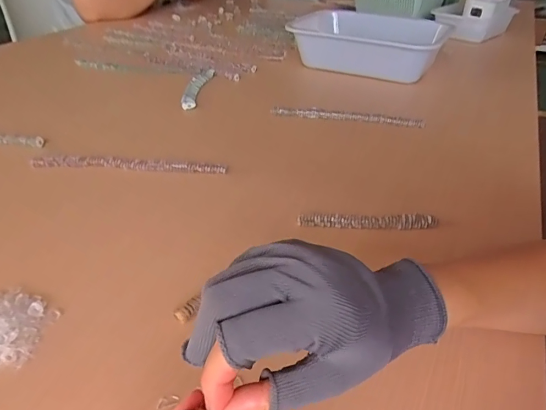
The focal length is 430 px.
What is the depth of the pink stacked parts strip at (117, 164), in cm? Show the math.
Edges: (31, 160), (227, 168)
Real size ≈ 26.4 cm
Size in pixels = √((227 − 31)² + (168 − 160)²) = 196 px
Depth = focal length × real size ÷ size in pixels = 430 × 26.4 ÷ 196 = 57.9 cm
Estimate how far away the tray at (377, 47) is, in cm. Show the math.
Edges: (286, 29), (442, 46)
Real size ≈ 35.9 cm
Size in pixels = √((442 − 286)² + (46 − 29)²) = 157 px
Depth = focal length × real size ÷ size in pixels = 430 × 35.9 ÷ 157 = 98.3 cm
